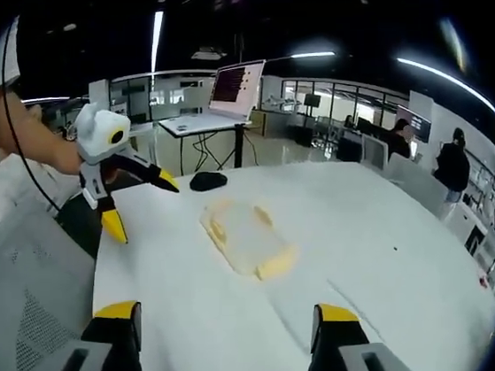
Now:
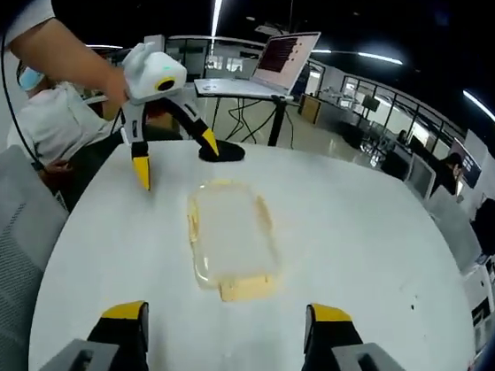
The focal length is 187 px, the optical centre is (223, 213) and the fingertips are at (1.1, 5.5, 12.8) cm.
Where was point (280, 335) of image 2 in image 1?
[310, 297]
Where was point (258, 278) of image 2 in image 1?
[279, 258]
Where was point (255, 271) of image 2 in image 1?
[275, 255]
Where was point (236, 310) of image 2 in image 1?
[272, 284]
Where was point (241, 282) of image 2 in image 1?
[268, 262]
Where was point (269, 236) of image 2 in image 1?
[273, 230]
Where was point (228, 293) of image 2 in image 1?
[262, 273]
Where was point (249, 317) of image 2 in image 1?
[283, 285]
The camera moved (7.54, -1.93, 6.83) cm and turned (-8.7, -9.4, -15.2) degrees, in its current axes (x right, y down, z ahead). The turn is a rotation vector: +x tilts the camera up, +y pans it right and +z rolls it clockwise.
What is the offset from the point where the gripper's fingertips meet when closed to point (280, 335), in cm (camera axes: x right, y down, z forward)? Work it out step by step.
Same point in image 1: (310, 297)
Lens distortion: too large to triangulate
Estimated depth ≈ 16.2 cm
Right of the camera ≈ 6.0 cm
Down from the camera ≈ 12.9 cm
From the fingertips = (right, down, depth) - fingertips = (6.0, 12.9, 16.2) - (1.1, 5.5, 12.8) = (4.9, 7.4, 3.4) cm
Between the fingers? no
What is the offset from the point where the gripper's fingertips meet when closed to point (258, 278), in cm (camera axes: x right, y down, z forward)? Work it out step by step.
Same point in image 1: (279, 258)
Lens distortion: small
Corrected for the turn = (279, 258) rotated by (8.7, 9.4, 15.2) degrees = (301, 248)
Disparity in x = 301 - 258 = 43 px
Pixels from centre = 301 - 223 = 78 px
Depth = (focal length · move right - pixels from centre · move ahead) / disparity = (187 · 7.54 - 78 · 6.83) / 43 = (1409.98 - 532.74) / 43 = 877.24 / 43 = 20.4 cm
Right of the camera ≈ 4.0 cm
Down from the camera ≈ 7.4 cm
From the fingertips = (right, down, depth) - fingertips = (4.0, 7.4, 20.4) - (1.1, 5.5, 12.8) = (2.9, 1.9, 7.6) cm
Between the fingers? no
